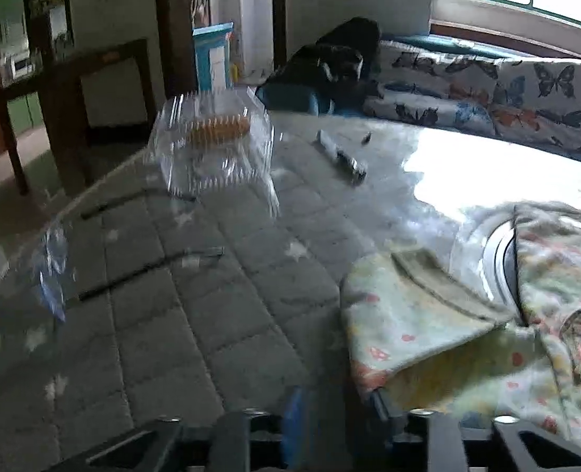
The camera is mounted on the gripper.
distance from camera to the butterfly-print sofa near <493, 94>? 1591 mm
The surface at <282, 441> — depth? 86 mm
is the surface at <490, 292> nearer to camera compared to the surface at <304, 460>
(yes/no) no
For the log: distance between the butterfly-print sofa near <493, 94> and the surface at <62, 152>? 3154 mm
Which of the surface at <62, 152> and the surface at <399, 259> is at the front, depth-wise? the surface at <399, 259>
What distance separates the surface at <247, 294> from the camera? 283 mm
